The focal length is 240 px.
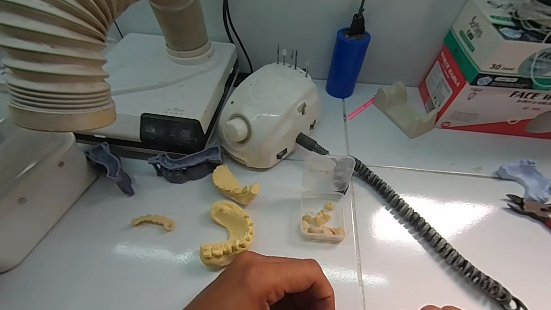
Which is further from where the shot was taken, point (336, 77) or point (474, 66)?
point (336, 77)

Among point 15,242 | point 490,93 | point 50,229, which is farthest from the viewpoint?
point 490,93

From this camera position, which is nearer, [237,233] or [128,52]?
[237,233]

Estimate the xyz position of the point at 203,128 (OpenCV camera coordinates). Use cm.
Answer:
(-9.3, -3.4, 31.4)

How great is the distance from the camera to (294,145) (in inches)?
13.28

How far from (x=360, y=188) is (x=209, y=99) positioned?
0.235m

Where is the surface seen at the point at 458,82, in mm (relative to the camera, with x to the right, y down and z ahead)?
(249, -99, 329)

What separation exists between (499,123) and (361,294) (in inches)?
12.62

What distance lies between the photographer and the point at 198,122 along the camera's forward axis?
0.303m

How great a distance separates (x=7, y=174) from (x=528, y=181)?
23.19 inches

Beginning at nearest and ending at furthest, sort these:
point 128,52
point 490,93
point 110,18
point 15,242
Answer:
point 110,18
point 15,242
point 490,93
point 128,52

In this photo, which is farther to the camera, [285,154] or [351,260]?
[285,154]

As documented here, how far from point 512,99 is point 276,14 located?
411 millimetres

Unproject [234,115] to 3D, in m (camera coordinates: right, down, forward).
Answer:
(-0.053, -0.051, 0.308)

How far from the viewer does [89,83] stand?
17.7 centimetres

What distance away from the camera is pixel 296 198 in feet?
1.020

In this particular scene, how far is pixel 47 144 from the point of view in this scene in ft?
0.829

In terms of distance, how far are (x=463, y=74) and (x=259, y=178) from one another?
1.003 ft

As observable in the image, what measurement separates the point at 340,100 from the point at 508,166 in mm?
249

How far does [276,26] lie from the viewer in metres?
0.491

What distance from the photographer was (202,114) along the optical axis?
0.310 meters

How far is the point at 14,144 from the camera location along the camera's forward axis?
9.17 inches

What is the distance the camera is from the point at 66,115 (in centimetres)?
16.9
